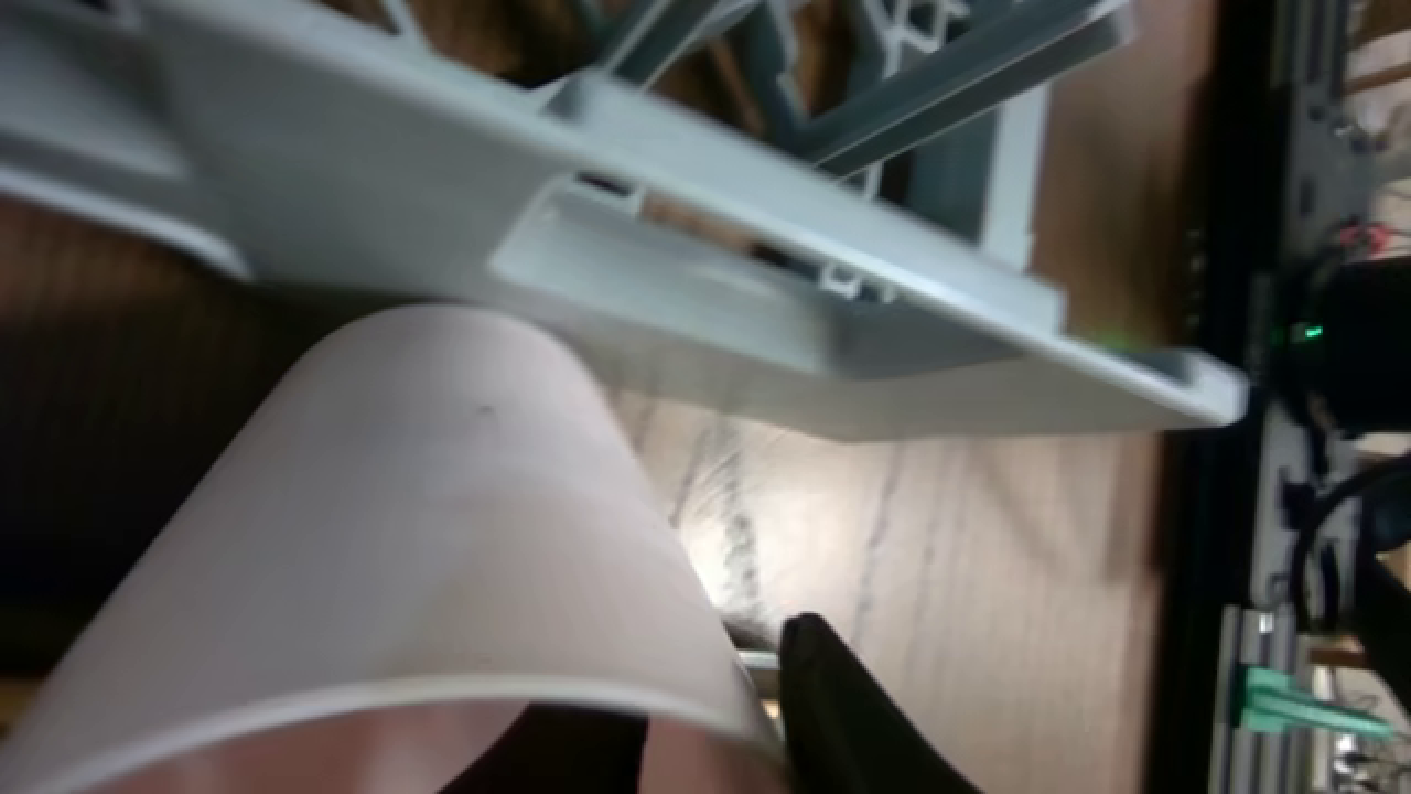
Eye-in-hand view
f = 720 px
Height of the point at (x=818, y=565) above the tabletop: 0.0 centimetres
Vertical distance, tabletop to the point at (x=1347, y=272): 4.4 centimetres
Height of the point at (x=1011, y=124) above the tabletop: 3.2 centimetres
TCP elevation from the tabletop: 7.4 centimetres
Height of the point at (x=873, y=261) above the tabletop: 10.0 centimetres
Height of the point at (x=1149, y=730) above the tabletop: 0.0 centimetres
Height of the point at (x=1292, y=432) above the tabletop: 3.1 centimetres
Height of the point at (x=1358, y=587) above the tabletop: 3.7 centimetres
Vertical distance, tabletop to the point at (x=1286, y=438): 3.0 centimetres
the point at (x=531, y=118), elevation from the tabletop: 10.0 centimetres
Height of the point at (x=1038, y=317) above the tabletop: 10.0 centimetres
